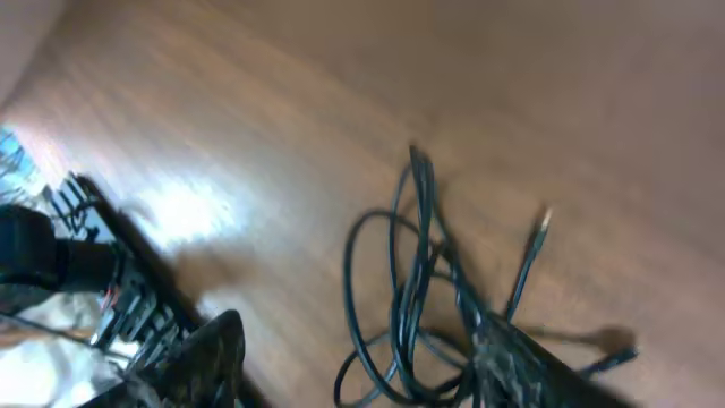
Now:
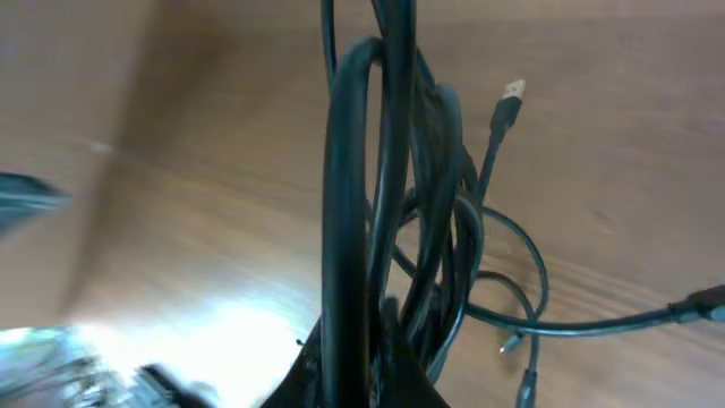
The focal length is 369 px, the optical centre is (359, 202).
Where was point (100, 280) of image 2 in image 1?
[53, 84]
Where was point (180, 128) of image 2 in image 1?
out of view
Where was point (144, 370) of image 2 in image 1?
[76, 178]
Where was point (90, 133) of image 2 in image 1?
out of view
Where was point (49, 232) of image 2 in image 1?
[5, 11]
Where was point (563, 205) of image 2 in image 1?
[578, 90]
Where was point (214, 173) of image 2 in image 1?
out of view
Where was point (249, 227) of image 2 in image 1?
[234, 55]
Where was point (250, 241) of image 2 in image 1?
[230, 70]
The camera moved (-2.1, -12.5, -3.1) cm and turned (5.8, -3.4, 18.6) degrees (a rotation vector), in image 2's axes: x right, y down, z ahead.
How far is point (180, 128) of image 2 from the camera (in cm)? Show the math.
Same point in image 1: out of view, so can't triangulate
Depth by eye ≈ 68.1 cm
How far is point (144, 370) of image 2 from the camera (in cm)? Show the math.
Same point in image 1: (76, 178)
Lens distortion: small
With the camera's turn undone = (76, 178) rotated by (-5.8, 3.4, -18.6) degrees = (119, 300)
Shift in y = 300 - 370 = -70 px
Pixels from centre = 300 - 202 = 98 px
Depth = (focal length · move down - pixels from centre · move ahead) / shift = (369 · (-12.5) - 98 · (-3.1)) / (-70) = (-4612.5 - (-303.8)) / (-70) = -4308.7 / (-70) = 61.6 cm
